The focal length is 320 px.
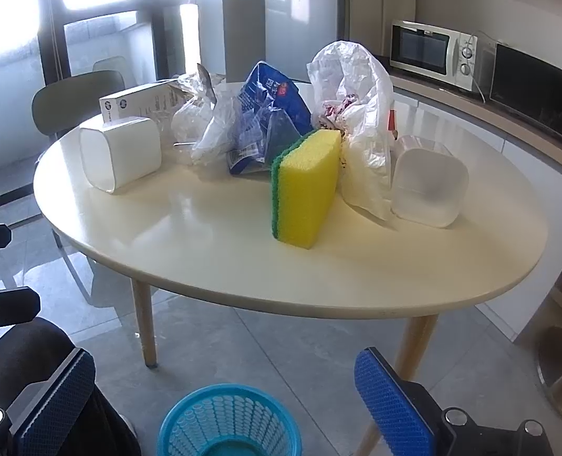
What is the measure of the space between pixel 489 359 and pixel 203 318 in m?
1.086

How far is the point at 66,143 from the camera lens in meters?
0.404

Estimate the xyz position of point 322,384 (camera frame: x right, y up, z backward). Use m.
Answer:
(0.136, -0.456, -0.877)

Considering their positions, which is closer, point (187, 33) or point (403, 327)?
point (403, 327)

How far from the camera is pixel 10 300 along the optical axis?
10.3 centimetres

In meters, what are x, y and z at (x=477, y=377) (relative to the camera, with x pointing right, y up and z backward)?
(0.716, -0.485, -0.894)

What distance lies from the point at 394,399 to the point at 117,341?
3.492ft

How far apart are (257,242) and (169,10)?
7.294 feet

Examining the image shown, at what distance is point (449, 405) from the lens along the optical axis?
813mm

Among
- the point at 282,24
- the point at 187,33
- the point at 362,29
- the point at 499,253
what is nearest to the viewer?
the point at 499,253

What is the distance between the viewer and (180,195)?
0.865 feet

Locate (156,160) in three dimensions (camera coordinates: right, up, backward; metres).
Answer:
(-0.117, 0.067, -0.290)

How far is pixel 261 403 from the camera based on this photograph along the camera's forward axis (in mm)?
596

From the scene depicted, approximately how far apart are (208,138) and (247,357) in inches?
32.56

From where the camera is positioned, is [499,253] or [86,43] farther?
[86,43]

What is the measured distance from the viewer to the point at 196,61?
2.032 m

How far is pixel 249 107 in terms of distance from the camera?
353 mm

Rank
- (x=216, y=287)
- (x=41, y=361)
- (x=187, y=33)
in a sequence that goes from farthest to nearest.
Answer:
1. (x=187, y=33)
2. (x=41, y=361)
3. (x=216, y=287)

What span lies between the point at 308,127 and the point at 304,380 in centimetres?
77.5

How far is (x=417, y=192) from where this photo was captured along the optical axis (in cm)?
24.0

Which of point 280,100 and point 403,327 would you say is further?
point 403,327

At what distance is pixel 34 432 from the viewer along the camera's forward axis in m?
0.055

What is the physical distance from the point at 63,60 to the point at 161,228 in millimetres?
2023
